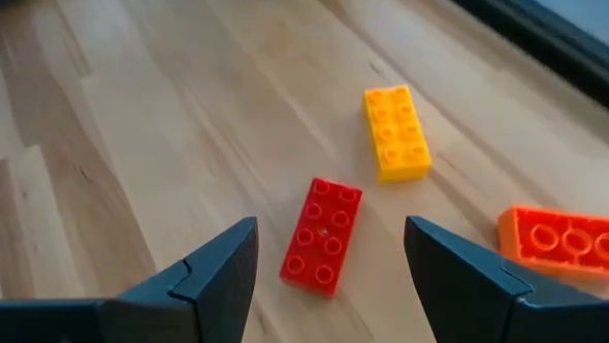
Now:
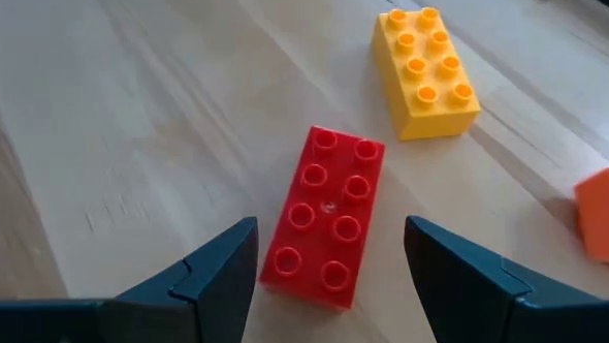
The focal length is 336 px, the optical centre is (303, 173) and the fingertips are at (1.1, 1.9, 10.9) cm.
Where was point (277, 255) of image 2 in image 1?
[289, 261]
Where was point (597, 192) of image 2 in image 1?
[507, 222]
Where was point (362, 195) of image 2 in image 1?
[344, 224]
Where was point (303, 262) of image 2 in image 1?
[305, 266]
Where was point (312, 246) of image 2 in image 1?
[310, 256]
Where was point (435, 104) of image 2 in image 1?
[397, 161]
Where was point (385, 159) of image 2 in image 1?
[362, 200]
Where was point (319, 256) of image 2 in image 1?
[315, 262]
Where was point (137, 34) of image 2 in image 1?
[196, 103]
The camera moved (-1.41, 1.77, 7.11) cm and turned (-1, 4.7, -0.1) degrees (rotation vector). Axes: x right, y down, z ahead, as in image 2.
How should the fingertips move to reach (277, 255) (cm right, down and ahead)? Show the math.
In image 1: (289, 261)
Lens distortion: small
Without the rotation = (289, 261) rotated by (1, -4.7, 0.1) degrees = (261, 255)
Disparity in x = 261 - 277 = -16 px
Pixels from centre = 261 - 303 = -42 px
Depth = (focal length × move right - pixels from centre × move ahead) / disparity = (336 × (-1.41) - (-42) × 7.11) / (-16) = (-473.76 - (-298.62)) / (-16) = -175.14 / (-16) = 10.9 cm
Right of the camera = (x - centre x) × depth / focal length = (277 - 303) × 10.9 / 336 = -0.8 cm
Down from the camera = (y - centre y) × depth / focal length = (255 - 173) × 10.9 / 336 = 2.7 cm
From the fingertips = (right, down, depth) - fingertips = (-0.8, 2.7, 10.9) - (1.1, 1.9, 10.9) = (-1.9, 0.8, 0.0) cm
If I closed now, would that point be between the fingertips? yes
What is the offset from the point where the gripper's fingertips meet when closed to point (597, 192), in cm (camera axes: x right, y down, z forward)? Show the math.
In image 1: (507, 222)
Lens distortion: small
Without the rotation = (507, 222) rotated by (1, -4.7, 0.1) degrees = (470, 214)
Disparity in x = 470 - 597 = -127 px
Pixels from centre = 470 - 303 = 167 px
Depth = (focal length × move right - pixels from centre × move ahead) / disparity = (336 × (-1.41) - 167 × 7.11) / (-127) = (-473.76 - 1187.37) / (-127) = -1661.13 / (-127) = 13.1 cm
Right of the camera = (x - centre x) × depth / focal length = (597 - 303) × 13.1 / 336 = 11.5 cm
Down from the camera = (y - centre y) × depth / focal length = (192 - 173) × 13.1 / 336 = 0.7 cm
From the fingertips = (right, down, depth) - fingertips = (11.5, 0.7, 13.1) - (1.1, 1.9, 10.9) = (10.4, -1.2, 2.2) cm
If I closed now, would that point be between the fingertips? no
